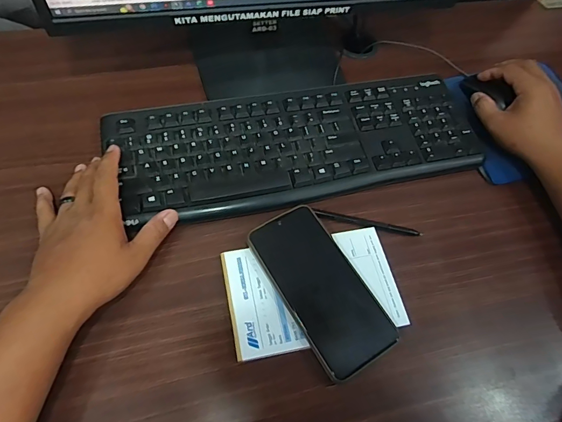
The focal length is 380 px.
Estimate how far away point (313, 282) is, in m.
0.364
